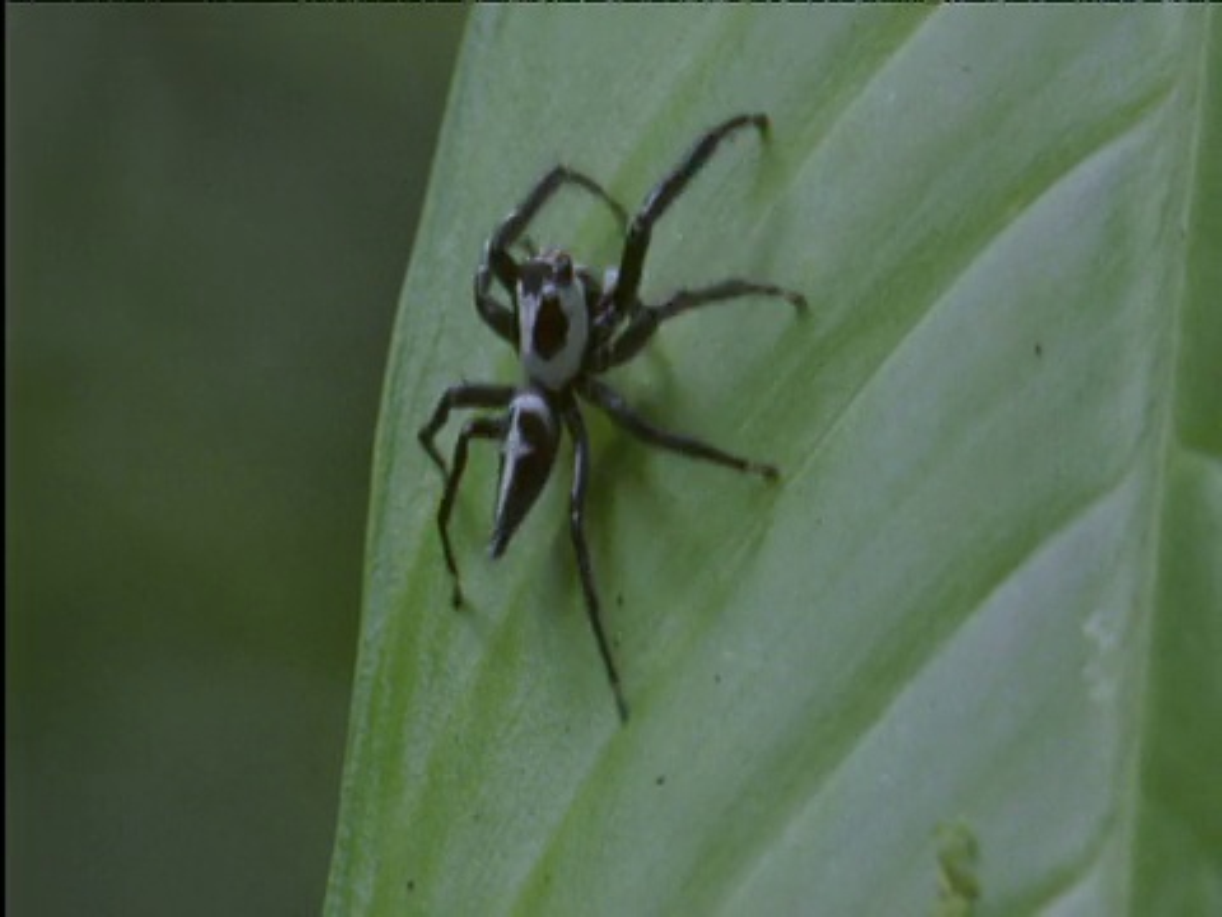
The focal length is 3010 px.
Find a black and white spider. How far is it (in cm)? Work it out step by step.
Position in the image: (574, 360)
Edges: (456, 604), (742, 115)
Span in pixels = sqrt((742 - 456)^2 + (604 - 115)^2) = 566 px
True span: about 1.9 cm
Distance = focal length * true span / span in pixels = 3010 * 1.9 / 566 = 10.1 cm
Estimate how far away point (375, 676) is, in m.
0.089
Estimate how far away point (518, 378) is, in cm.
10.0
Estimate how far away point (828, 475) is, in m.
0.082
